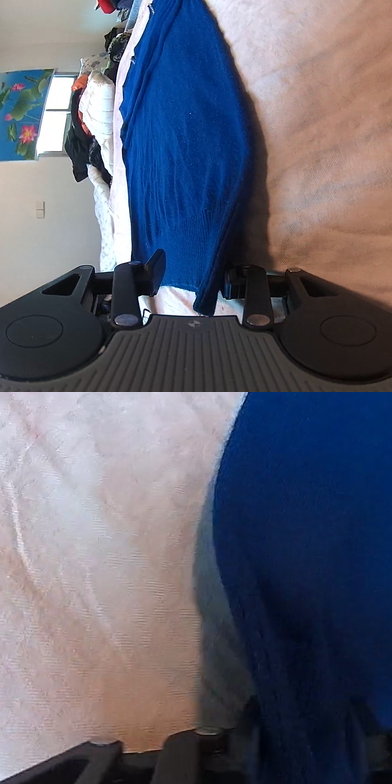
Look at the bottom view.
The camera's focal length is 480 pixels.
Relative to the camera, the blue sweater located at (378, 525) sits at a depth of 8.3 inches.
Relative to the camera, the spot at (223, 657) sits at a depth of 6.0 inches.
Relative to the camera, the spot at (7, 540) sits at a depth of 5.0 inches.
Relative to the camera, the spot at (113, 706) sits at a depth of 5.1 inches.
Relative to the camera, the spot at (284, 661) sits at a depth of 6.2 inches.
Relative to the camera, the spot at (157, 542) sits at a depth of 6.0 inches.
